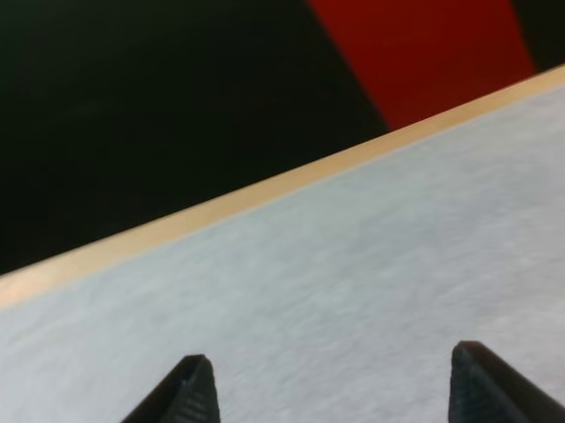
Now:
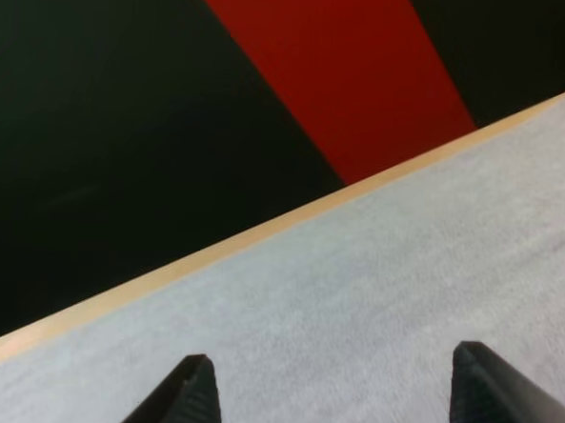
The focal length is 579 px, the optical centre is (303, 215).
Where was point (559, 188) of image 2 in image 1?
out of view
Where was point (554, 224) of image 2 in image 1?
out of view
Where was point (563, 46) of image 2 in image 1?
out of view
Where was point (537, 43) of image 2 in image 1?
out of view
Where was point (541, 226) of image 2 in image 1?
out of view
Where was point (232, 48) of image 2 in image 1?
out of view
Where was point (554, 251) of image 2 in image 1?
out of view
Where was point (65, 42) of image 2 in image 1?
out of view
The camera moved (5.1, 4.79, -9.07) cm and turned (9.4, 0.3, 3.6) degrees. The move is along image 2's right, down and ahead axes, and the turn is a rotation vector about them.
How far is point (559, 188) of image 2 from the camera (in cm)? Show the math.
In image 1: out of view, so can't triangulate
Depth ≈ 69.9 cm
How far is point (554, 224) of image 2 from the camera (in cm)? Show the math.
In image 1: out of view, so can't triangulate
Depth ≈ 64.9 cm
